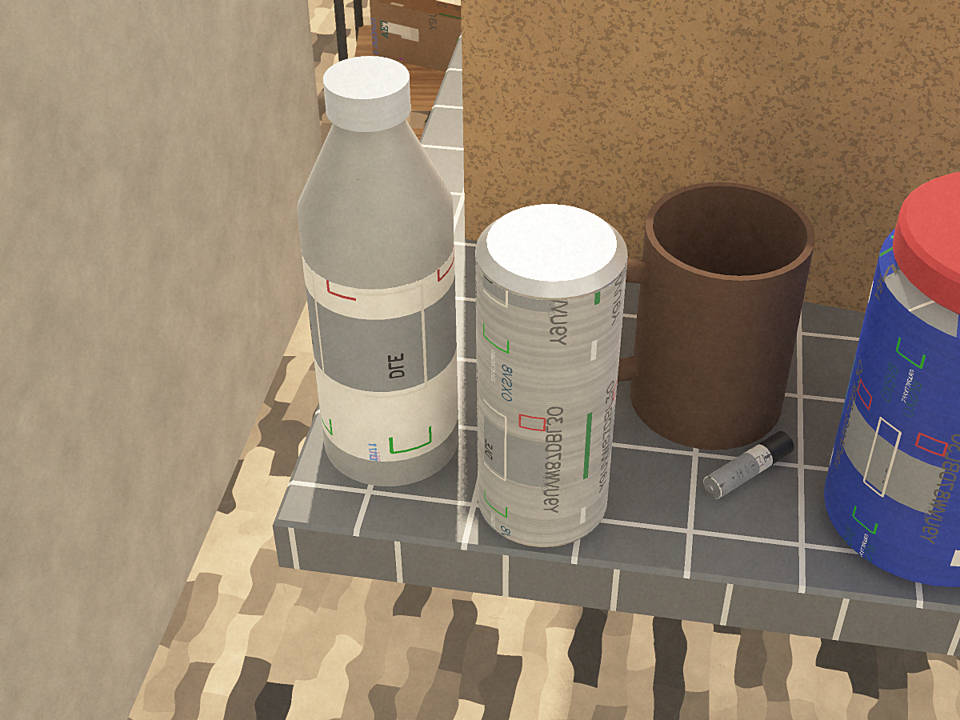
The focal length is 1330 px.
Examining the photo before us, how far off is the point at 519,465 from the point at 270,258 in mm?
1173

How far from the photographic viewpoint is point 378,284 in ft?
1.60

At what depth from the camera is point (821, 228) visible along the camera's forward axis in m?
0.62

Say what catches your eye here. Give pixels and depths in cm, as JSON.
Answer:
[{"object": "bottle", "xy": [380, 282], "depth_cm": 48.8}, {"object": "battery", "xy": [748, 465], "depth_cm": 55.3}]

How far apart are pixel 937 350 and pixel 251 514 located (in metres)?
1.17

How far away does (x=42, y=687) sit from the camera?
112.1cm

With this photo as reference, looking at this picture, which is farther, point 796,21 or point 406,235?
point 796,21

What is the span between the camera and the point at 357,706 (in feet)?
4.37

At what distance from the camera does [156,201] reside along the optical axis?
1.25m

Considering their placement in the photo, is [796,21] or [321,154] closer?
[321,154]

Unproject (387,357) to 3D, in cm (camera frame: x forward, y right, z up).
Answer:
(51.2, -3.5, 0.1)

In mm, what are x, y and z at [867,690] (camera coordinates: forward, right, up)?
(1343, 390, -333)

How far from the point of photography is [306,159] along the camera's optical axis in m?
1.74

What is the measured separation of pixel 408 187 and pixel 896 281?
17.3 centimetres

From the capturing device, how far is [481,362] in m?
0.49

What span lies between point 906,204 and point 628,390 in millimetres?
176

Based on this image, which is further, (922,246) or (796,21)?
(796,21)

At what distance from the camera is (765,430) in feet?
1.89
